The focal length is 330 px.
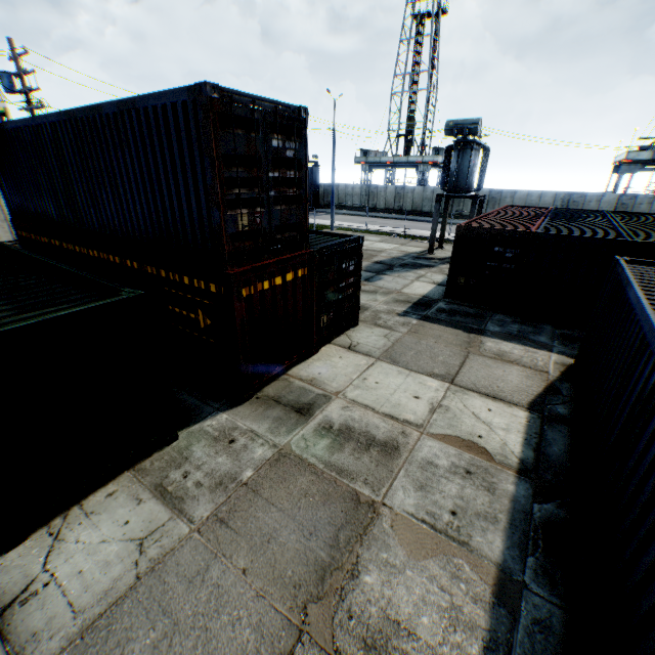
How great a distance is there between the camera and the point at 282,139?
22.0 ft

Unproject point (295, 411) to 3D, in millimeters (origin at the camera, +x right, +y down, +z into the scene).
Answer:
(-707, 1851, 7180)

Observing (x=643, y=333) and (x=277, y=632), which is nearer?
(x=277, y=632)

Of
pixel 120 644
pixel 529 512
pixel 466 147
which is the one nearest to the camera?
pixel 120 644

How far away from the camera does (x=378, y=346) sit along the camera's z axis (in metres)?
9.95

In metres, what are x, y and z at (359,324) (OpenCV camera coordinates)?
(1.12, -0.09, 11.34)

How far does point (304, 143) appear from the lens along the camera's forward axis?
7262 mm

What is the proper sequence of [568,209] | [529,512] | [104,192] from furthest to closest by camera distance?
[568,209], [104,192], [529,512]

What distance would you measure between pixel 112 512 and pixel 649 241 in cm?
1585

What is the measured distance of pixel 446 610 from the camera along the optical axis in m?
3.95

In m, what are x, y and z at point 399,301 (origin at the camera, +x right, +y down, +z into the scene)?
(2.97, -1.08, 13.49)

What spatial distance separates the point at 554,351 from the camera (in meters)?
9.82

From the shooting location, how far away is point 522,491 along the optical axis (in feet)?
17.9

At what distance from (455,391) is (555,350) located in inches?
170

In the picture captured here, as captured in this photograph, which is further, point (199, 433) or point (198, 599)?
point (199, 433)

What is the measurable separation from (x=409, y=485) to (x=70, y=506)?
5.41m

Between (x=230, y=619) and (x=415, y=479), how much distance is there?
10.8ft

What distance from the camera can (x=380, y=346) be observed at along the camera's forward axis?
9.95m

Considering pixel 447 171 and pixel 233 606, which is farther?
pixel 447 171

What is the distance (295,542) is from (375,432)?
263cm

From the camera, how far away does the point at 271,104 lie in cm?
629

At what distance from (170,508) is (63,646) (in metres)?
1.71

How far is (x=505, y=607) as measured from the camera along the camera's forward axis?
398 centimetres
